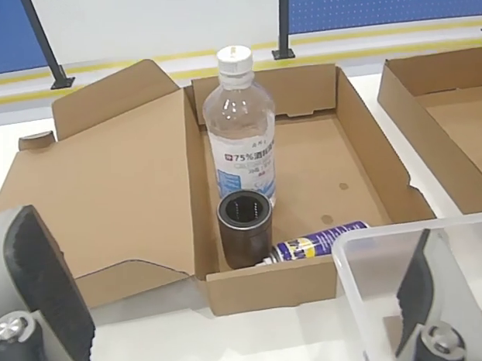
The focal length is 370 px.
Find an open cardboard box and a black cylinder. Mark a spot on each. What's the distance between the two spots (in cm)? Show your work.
Open cardboard box: at (315, 283), depth ≈ 32.9 cm
Black cylinder: at (245, 227), depth ≈ 32.6 cm
Offset in the image plane ≈ 7.9 cm
Depth offset = 32.9 - 32.6 = 0.3 cm
Straight-line distance = √(offset in the image plane² + depth offset²) = √(7.9² + 0.3²) = 7.9 cm
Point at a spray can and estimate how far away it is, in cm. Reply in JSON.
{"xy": [311, 243], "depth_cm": 34.2}
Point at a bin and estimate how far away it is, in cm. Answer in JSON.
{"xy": [354, 250], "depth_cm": 28.6}
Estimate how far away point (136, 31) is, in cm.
227.9
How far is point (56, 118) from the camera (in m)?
0.524
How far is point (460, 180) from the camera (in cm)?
38.6
